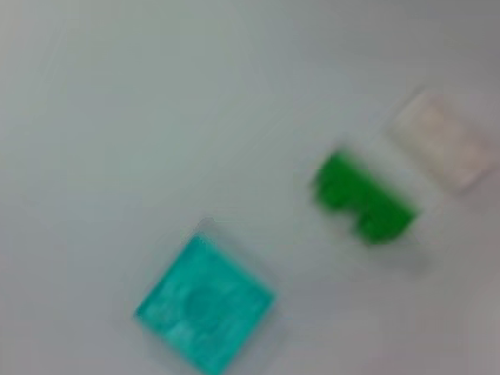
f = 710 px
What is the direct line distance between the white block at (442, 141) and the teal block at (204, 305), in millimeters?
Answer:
95 mm
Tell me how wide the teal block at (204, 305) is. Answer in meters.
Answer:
0.032 m
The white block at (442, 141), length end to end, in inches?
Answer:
1.3 in
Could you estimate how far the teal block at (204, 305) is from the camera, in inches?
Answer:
8.7 in
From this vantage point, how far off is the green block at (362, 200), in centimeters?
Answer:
22.3 cm
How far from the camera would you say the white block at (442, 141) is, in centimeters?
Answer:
23.4 cm
